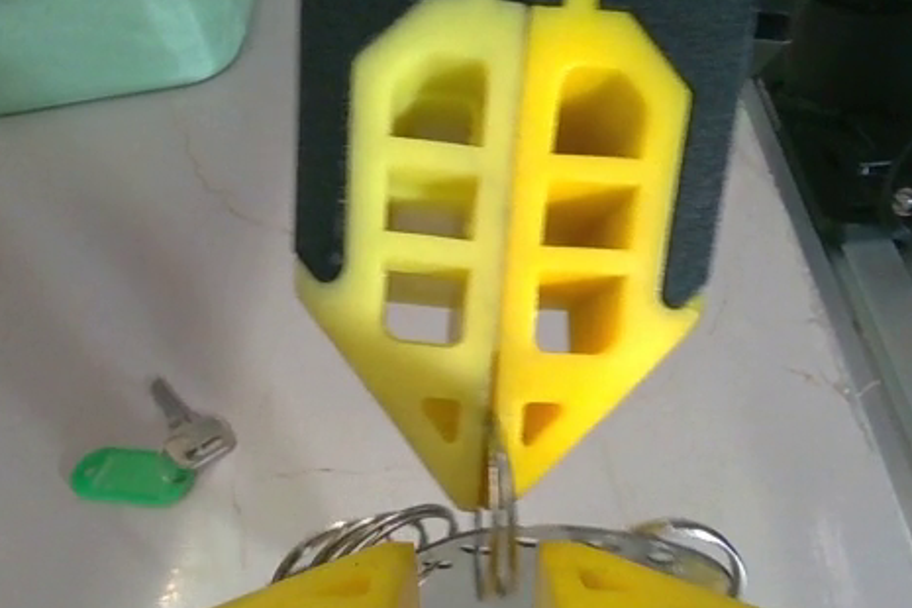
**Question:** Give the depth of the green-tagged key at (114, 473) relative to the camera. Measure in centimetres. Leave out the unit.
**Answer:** 28.9

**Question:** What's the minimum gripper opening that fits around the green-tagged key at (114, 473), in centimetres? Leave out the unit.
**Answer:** 2.0

